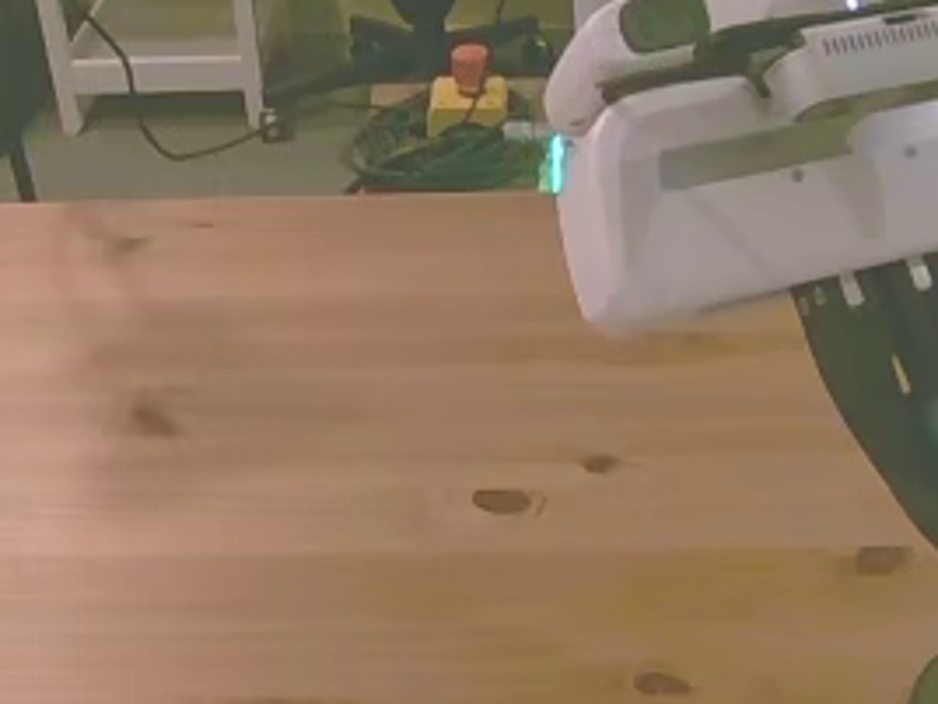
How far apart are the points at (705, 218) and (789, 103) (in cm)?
5.6
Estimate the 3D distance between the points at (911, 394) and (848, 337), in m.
0.028
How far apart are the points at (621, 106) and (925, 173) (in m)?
0.113
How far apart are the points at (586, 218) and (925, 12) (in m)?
0.167
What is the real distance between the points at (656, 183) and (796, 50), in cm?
7.0
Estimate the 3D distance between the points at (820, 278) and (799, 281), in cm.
0.8
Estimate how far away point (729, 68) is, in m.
0.467
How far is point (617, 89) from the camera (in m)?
0.461
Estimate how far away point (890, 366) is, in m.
0.465
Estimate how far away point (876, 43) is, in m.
0.488
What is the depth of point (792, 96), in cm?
47.5
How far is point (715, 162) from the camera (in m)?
0.470
